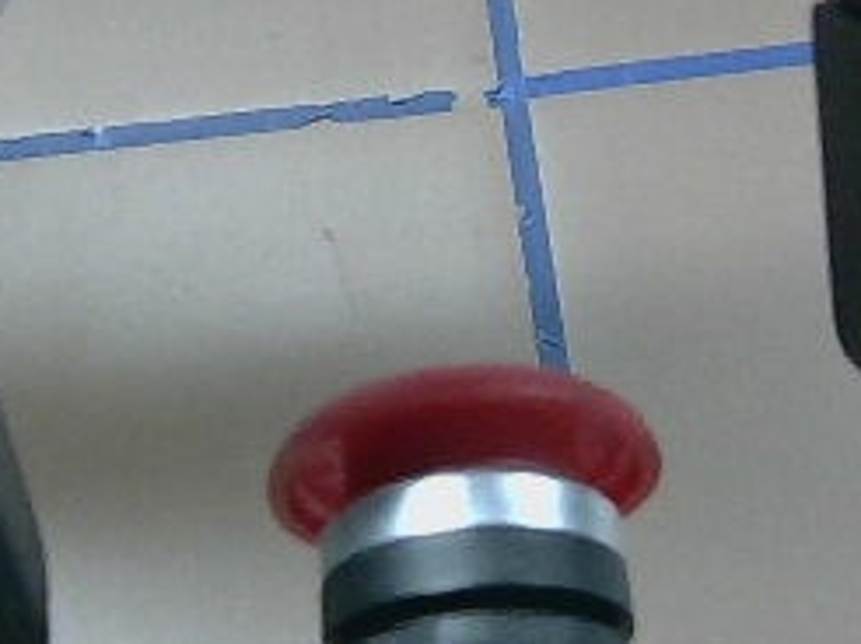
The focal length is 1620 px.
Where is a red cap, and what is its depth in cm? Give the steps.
Location: (418, 425)
Edges: (274, 463), (647, 430)
Apparent size = √((647 − 274)² + (463 − 430)²) = 374 px
Real size ≈ 3.9 cm
Distance = focal length × real size / apparent size = 1620 × 3.9 / 374 = 16.9 cm
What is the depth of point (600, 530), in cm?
15.8
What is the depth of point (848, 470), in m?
0.50
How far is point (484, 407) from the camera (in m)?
0.16
